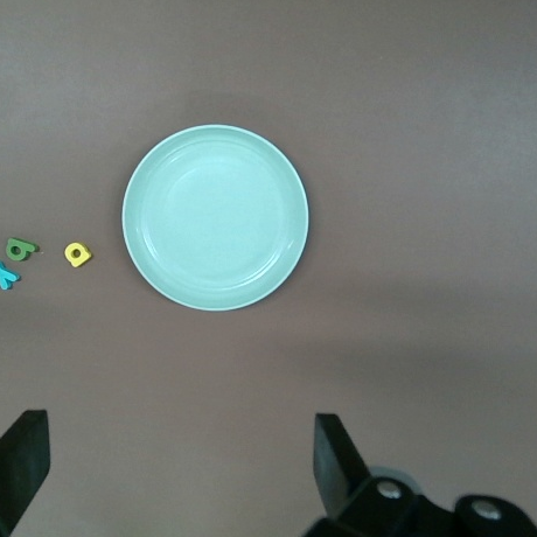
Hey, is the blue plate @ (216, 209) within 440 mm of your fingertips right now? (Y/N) Y.
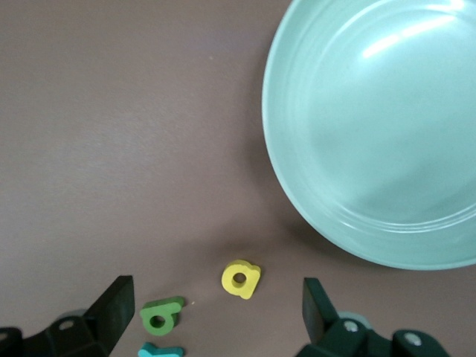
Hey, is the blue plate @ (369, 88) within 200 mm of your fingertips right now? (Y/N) Y.
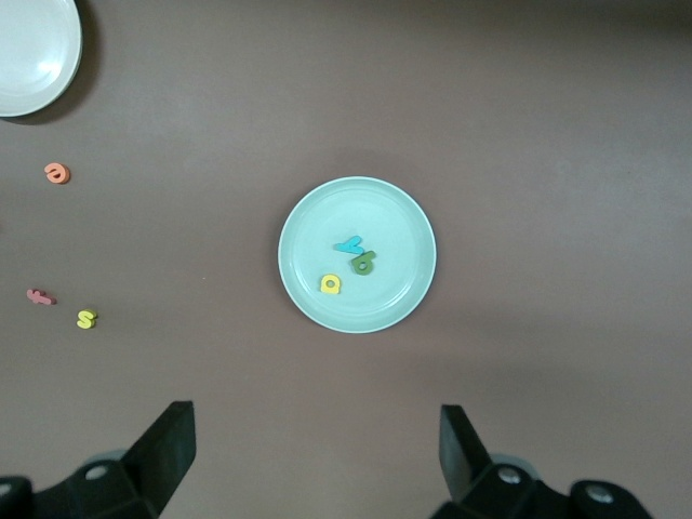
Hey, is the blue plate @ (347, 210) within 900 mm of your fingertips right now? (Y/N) Y.
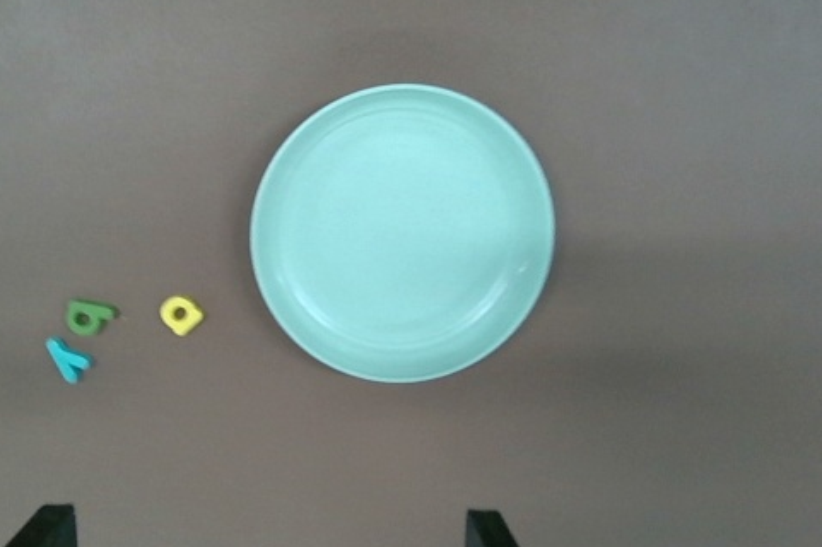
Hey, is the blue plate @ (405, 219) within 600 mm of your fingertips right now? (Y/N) Y.
